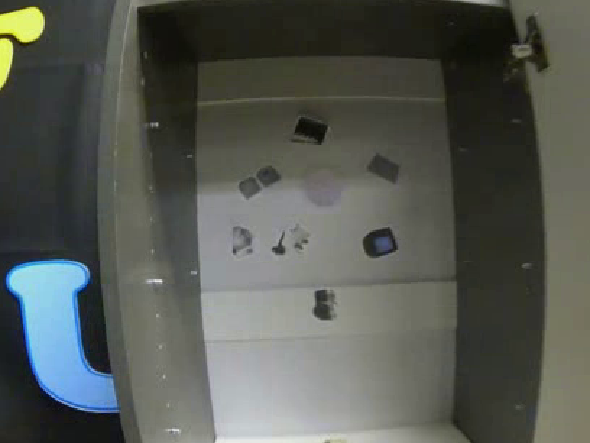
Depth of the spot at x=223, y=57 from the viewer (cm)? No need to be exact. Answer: about 64 cm
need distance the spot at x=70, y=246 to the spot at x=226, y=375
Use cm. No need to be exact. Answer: about 39 cm
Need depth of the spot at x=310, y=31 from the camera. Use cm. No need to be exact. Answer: about 54 cm
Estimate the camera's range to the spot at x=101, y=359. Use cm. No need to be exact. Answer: about 73 cm
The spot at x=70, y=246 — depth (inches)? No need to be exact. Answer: about 30 in
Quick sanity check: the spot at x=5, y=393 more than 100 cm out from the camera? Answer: no
